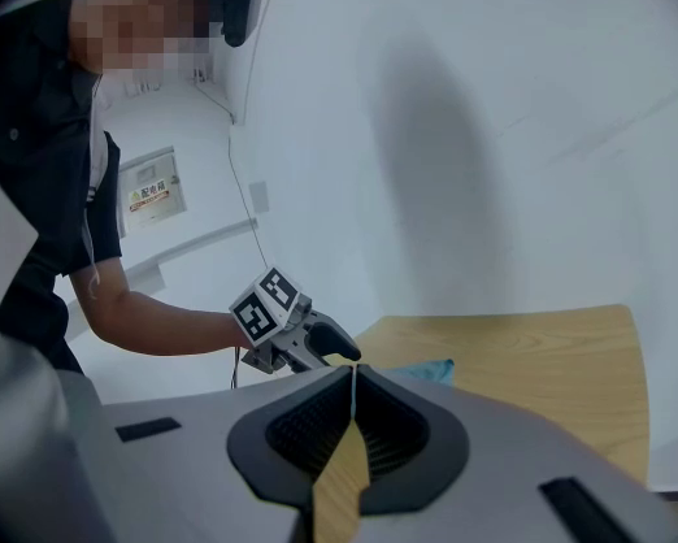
| distant one of the point at (x=177, y=294), the point at (x=322, y=230) | the point at (x=177, y=294) |
| distant one of the point at (x=429, y=233), the point at (x=486, y=381) | the point at (x=429, y=233) |
| distant one of the point at (x=486, y=153), the point at (x=218, y=186) | the point at (x=218, y=186) |
| Euclidean the point at (x=429, y=233)–the point at (x=486, y=381) | 29.9 centimetres |
| 3D distance between the point at (x=218, y=186) and the point at (x=177, y=294) | 69.6 centimetres |
| the point at (x=199, y=330) depth from viewpoint | 26.2 centimetres |
